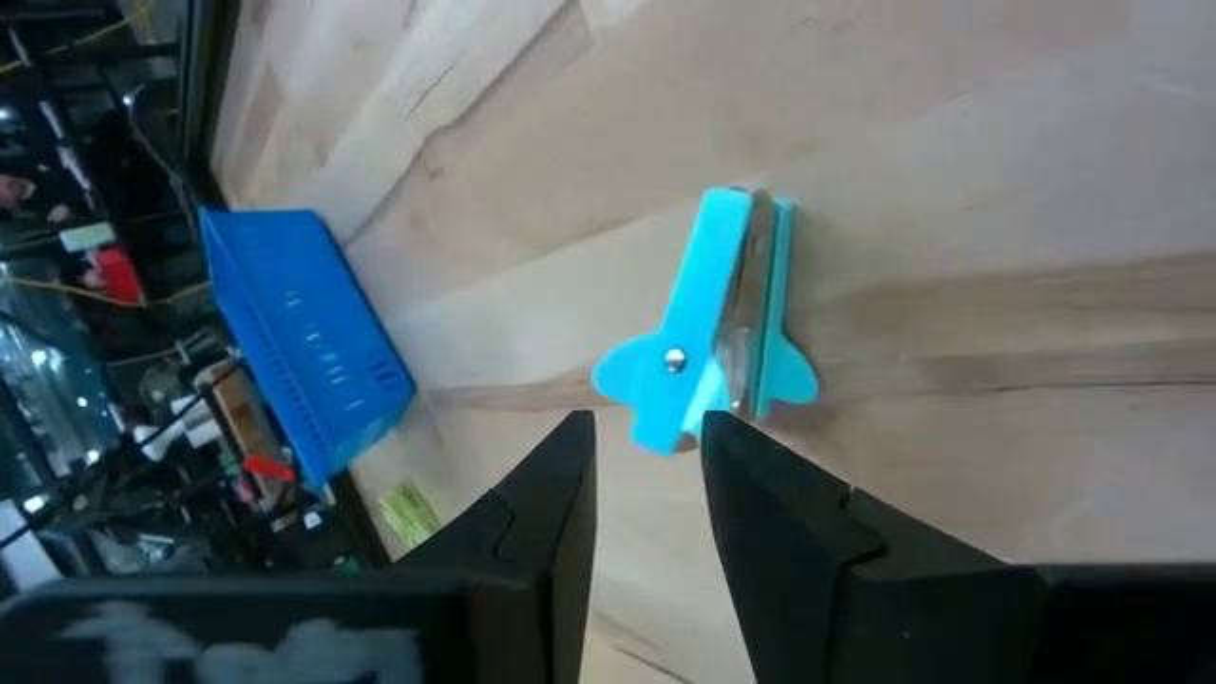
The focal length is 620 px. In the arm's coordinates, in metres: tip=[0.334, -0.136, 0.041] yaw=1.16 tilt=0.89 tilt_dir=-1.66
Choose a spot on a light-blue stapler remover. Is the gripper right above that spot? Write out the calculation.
Light-blue stapler remover: at (713, 325)
Going straight down, the gripper lands at: (833, 334)
Offset right in the picture: about -0.010 m
Offset up in the picture: about 0.011 m
Picture right, in the arm's axes = (cos(yaw), sin(yaw)) = (cos(1.16), sin(1.16)) = (0.399, 0.917)
Picture up, in the arm's axes = (-sin(yaw), cos(yaw)) = (-0.917, 0.399)
Move = offset right * picture right + offset up * picture up = -0.010 * (0.399, 0.917) + 0.011 * (-0.917, 0.399) = (-0.014, -0.005) m
Goal = tip + move = (0.334, -0.136) + (-0.014, -0.005) = (0.320, -0.141) m
Length of the move = sqrt((-0.014)^2 + (-0.005)^2) = 0.015 m
Lined up (within 0.02 m)? 0.015 < 0.02, so yes
